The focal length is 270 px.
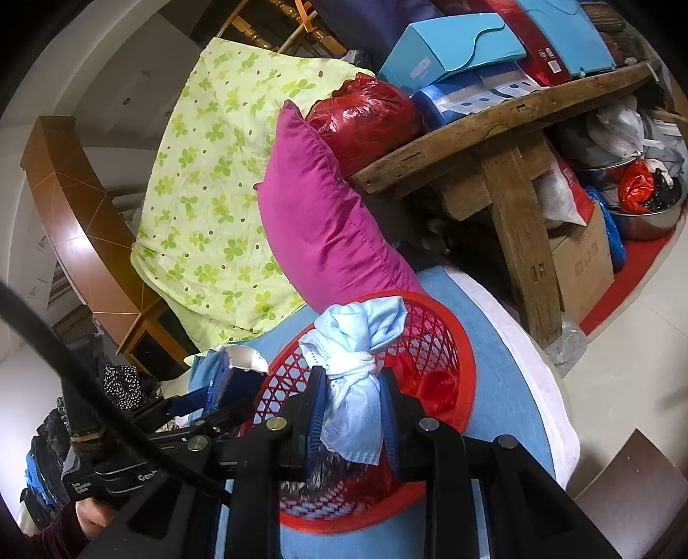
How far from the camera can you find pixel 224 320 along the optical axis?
1085 mm

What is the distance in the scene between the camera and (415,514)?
199 millimetres

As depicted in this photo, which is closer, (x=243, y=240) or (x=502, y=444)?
(x=502, y=444)

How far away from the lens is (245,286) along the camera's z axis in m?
1.120

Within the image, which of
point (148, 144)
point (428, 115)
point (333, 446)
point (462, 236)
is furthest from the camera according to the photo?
point (148, 144)

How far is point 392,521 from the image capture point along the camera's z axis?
206 mm

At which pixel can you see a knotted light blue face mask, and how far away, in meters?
(357,374), 0.119 meters

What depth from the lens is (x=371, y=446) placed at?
111 mm

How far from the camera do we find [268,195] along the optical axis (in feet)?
1.274

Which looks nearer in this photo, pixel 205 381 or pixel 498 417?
pixel 498 417

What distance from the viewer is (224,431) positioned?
16.3 cm

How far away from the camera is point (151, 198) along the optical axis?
3.403 ft

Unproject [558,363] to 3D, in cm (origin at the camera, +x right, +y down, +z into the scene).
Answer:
(52.2, 15.2, 49.0)

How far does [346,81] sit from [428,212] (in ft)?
2.326

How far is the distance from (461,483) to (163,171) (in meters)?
1.532

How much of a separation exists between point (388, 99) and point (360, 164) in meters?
0.126

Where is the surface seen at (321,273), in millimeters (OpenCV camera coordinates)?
(-36, -40, 359)

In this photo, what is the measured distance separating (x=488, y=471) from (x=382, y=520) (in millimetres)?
93
